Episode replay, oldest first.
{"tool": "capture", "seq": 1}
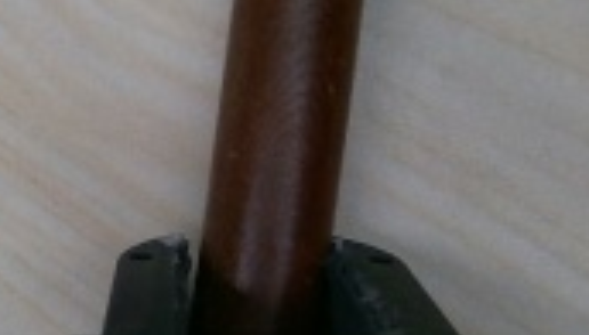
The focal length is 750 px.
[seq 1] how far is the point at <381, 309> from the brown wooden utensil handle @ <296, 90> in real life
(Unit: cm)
2.6 centimetres
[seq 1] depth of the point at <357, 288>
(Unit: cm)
8.2 centimetres
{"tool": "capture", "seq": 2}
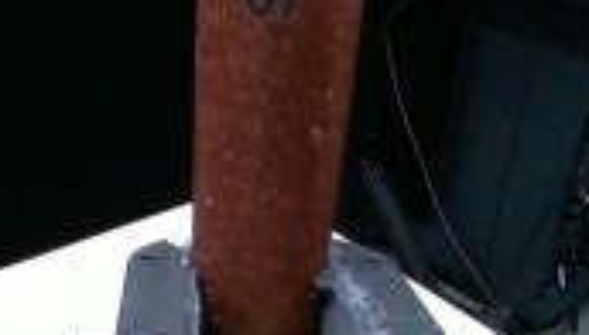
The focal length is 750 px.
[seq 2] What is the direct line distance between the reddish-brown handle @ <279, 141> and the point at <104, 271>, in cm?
56.9 centimetres
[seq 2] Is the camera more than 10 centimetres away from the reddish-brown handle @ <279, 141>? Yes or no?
no
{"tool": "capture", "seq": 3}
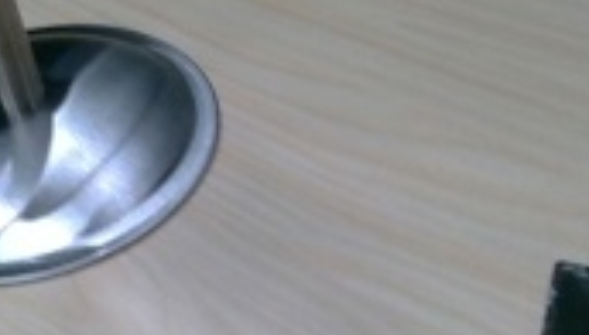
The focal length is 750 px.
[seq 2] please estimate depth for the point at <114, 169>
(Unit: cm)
136.5 centimetres
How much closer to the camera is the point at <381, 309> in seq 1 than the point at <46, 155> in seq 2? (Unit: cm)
117.5 centimetres
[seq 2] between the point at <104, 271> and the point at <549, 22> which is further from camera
the point at <549, 22>
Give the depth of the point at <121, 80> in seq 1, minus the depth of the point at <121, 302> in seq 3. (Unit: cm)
-11.6 centimetres
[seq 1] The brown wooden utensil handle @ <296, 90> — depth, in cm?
8.5 centimetres
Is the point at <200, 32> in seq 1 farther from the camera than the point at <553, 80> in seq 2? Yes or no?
no
